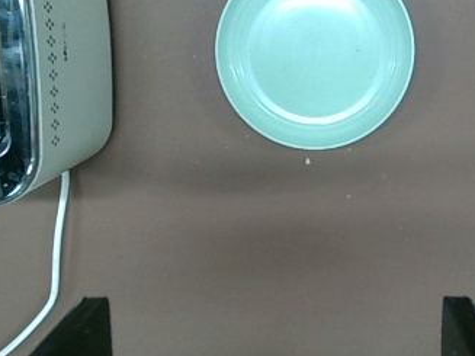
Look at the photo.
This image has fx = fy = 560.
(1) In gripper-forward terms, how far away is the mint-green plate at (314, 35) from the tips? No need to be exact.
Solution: About 42 centimeters.
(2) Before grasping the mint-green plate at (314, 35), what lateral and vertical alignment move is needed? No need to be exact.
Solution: Move 1 centimeter to the right and 9 centimeters up to align with the mint-green plate at (314, 35).
